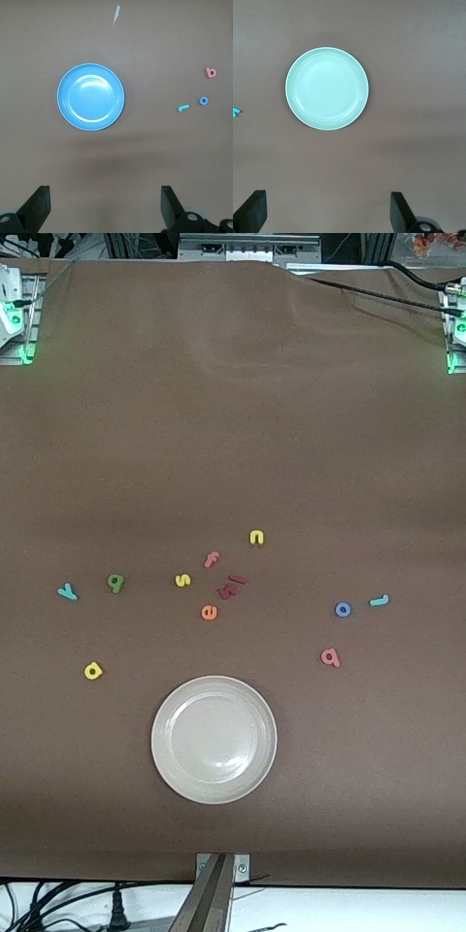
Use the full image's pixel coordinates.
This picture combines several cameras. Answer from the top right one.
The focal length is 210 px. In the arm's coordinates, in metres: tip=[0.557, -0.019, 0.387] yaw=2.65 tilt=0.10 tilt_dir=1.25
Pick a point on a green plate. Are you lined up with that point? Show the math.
Green plate: at (327, 88)
Spot straight below the gripper: (335, 111)
Gap right in the image ≈ -0.020 m
Gap up in the image ≈ 0.058 m
Image right, in the arm's axes = (cos(yaw), sin(yaw)) = (cos(2.65), sin(2.65)) = (-0.882, 0.472)
Image up, in the arm's axes = (-sin(yaw), cos(yaw)) = (-0.472, -0.882)
Move = gap right × image right + gap up × image up = -0.020 × (-0.882, 0.472) + 0.058 × (-0.472, -0.882) = (-0.010, -0.061) m
Goal = tip + move = (0.557, -0.019) + (-0.010, -0.061) = (0.547, -0.080) m
Length of the move = √((-0.010)² + (-0.061)²) = 0.062 m
Lined up (within 0.02 m)? 0.062 ≥ 0.02, so no
